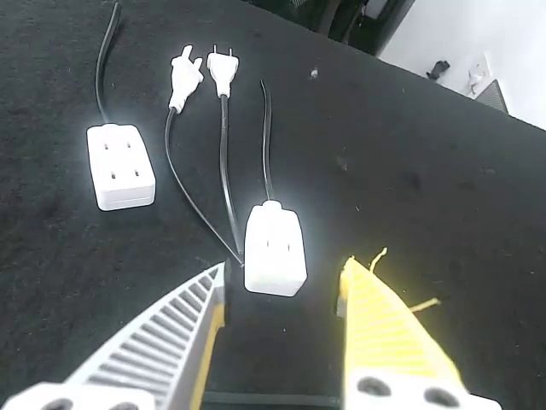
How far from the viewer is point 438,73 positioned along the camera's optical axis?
4.066 ft

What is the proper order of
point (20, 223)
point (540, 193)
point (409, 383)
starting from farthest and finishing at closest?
point (540, 193) → point (20, 223) → point (409, 383)

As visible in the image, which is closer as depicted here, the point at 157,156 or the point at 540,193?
the point at 157,156

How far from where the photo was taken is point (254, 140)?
266 millimetres

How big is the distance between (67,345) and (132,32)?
0.221m

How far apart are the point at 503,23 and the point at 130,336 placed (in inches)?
49.57

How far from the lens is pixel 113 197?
198mm

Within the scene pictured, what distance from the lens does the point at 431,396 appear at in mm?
74

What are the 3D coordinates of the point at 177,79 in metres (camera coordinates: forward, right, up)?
(0.270, -0.059, 0.083)

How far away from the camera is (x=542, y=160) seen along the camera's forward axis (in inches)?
14.56

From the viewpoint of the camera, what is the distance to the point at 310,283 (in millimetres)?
222

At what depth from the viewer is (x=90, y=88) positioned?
0.813 feet

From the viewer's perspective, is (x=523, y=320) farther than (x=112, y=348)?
Yes

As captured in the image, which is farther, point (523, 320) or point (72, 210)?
point (523, 320)

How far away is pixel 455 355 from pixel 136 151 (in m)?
0.216

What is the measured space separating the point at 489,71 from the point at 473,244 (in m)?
0.970

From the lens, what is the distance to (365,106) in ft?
1.080

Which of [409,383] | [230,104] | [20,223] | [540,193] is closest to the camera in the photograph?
[409,383]

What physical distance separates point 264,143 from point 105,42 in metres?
0.132

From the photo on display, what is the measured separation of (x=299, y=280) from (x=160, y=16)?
0.238 m

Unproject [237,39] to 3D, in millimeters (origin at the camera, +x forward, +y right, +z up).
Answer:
(323, -21, 132)

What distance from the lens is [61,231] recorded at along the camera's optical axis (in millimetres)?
192

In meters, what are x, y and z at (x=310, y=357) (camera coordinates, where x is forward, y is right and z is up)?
(0.200, 0.024, -0.081)
